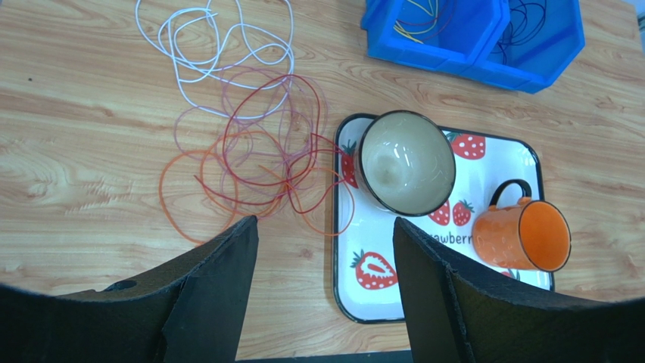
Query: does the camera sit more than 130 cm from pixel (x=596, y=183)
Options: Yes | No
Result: No
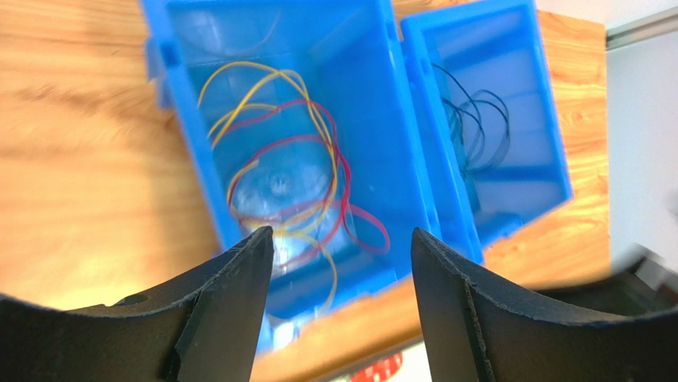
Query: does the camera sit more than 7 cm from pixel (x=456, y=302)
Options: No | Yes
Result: Yes
